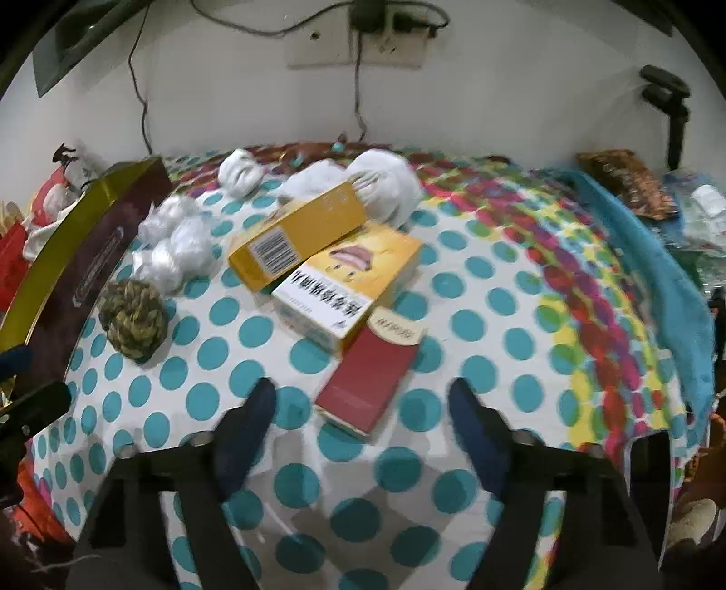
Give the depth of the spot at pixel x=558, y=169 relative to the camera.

roughly 11.5 in

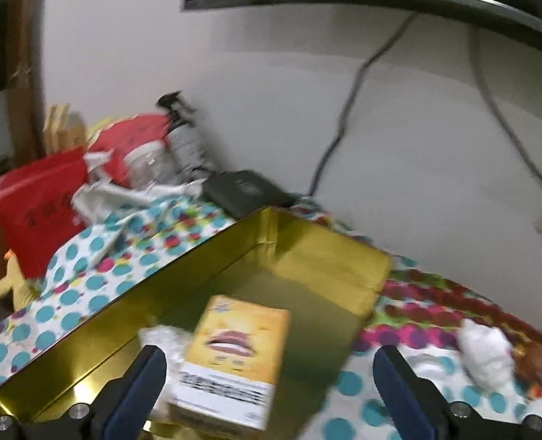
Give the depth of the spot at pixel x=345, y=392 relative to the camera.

roughly 7.8 in

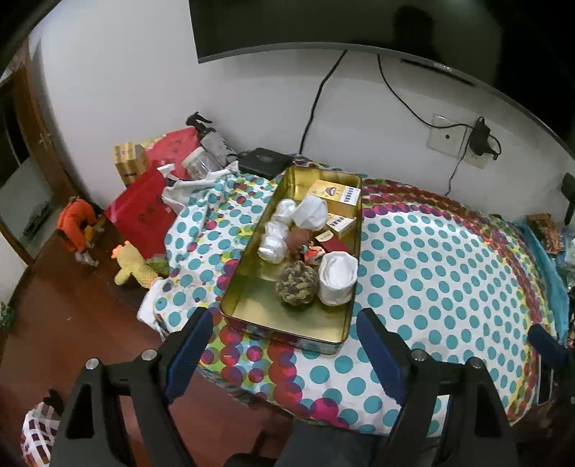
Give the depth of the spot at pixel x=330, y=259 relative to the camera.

roughly 10.9 in

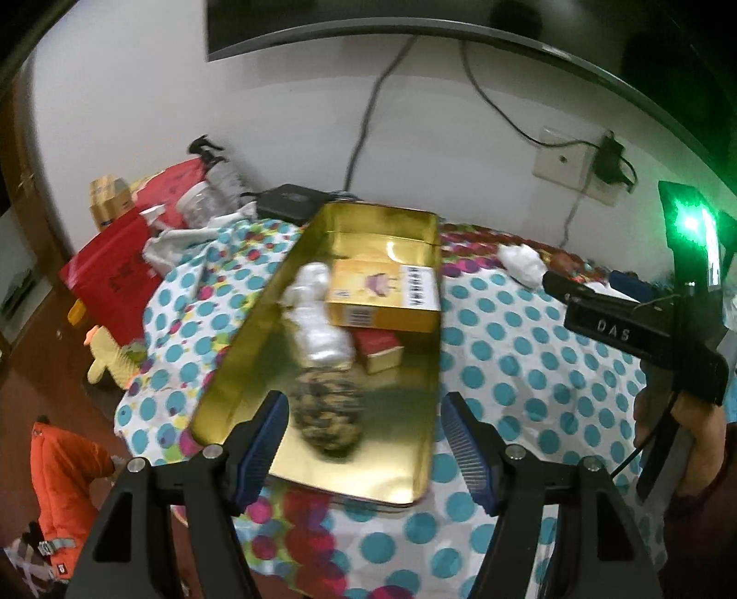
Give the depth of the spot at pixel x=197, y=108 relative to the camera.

roughly 15.1 in

